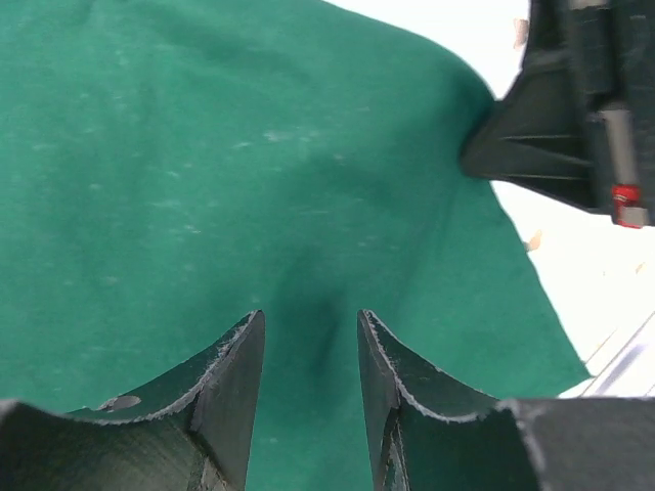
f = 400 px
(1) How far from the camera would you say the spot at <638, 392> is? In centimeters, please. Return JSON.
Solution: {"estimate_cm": 26.4}
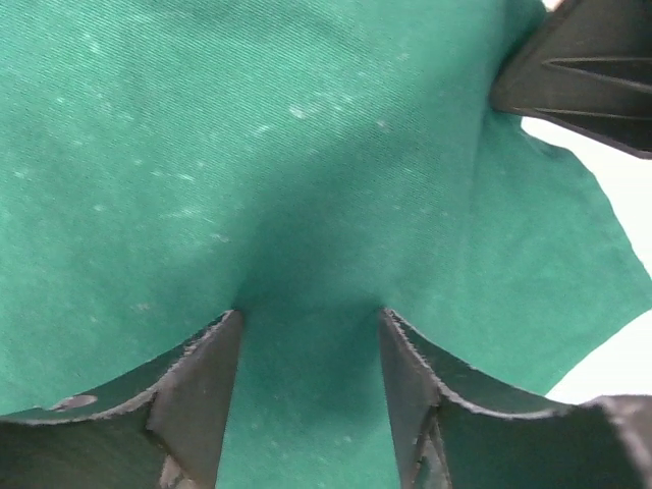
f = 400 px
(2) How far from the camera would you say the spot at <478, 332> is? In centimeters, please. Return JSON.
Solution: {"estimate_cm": 19.3}
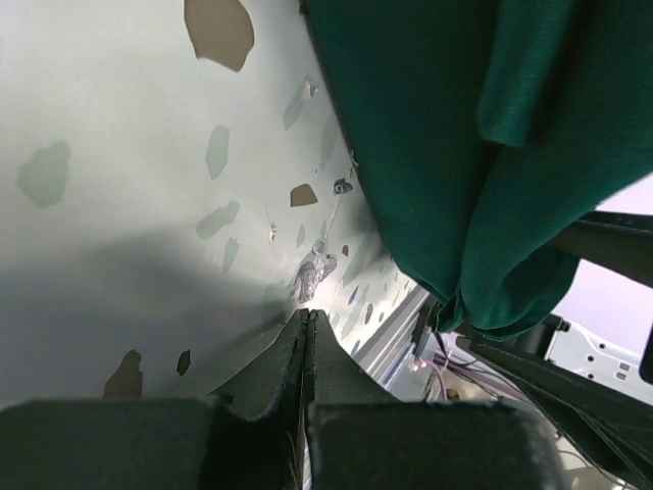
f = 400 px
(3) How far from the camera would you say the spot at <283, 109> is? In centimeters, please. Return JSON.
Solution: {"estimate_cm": 10.1}
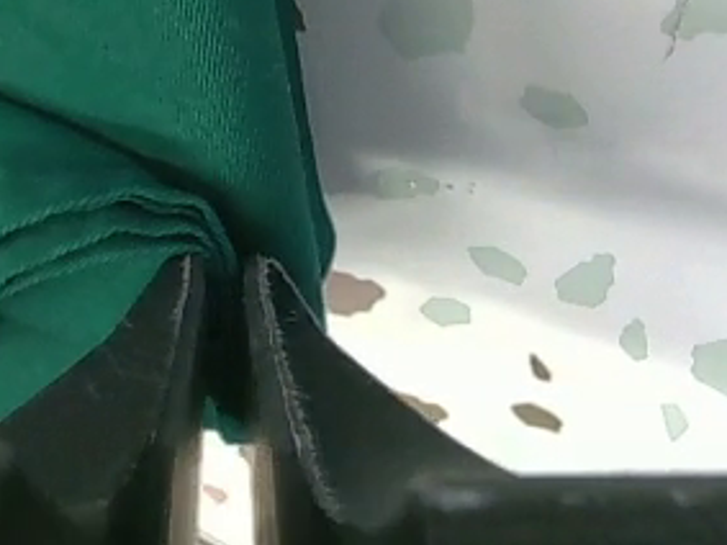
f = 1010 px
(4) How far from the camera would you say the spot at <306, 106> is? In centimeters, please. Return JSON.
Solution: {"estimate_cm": 20.3}
